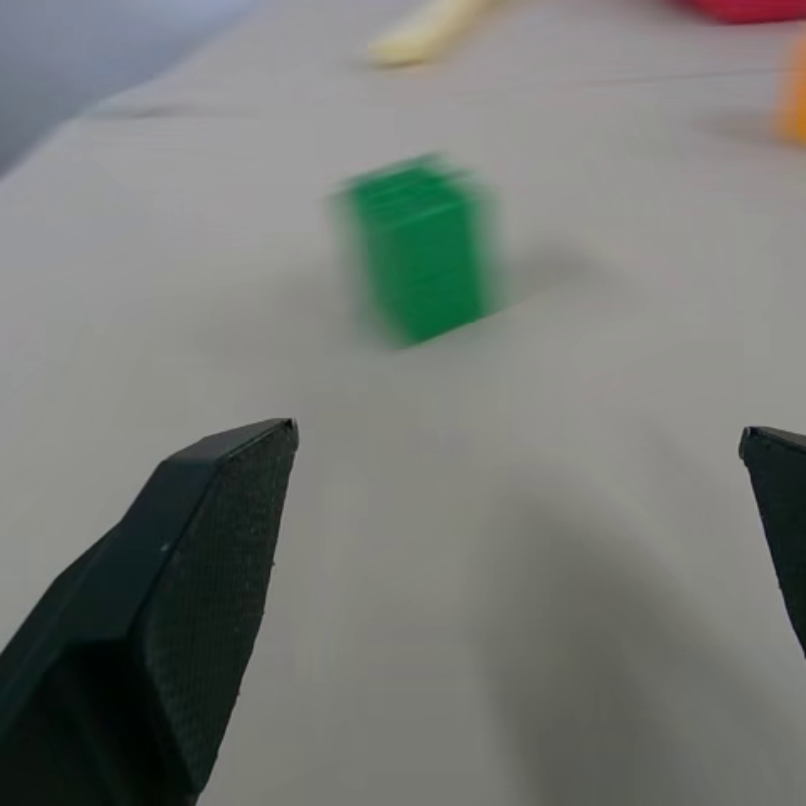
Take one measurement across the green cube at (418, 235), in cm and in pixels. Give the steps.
Physical span ≈ 5.2 cm
Opposite edges: (396, 162), (448, 329)
Span in the image = √((448 − 396)² + (329 − 162)²) = 175 px
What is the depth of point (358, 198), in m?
0.184
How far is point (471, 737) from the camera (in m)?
0.099
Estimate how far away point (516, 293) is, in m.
0.196
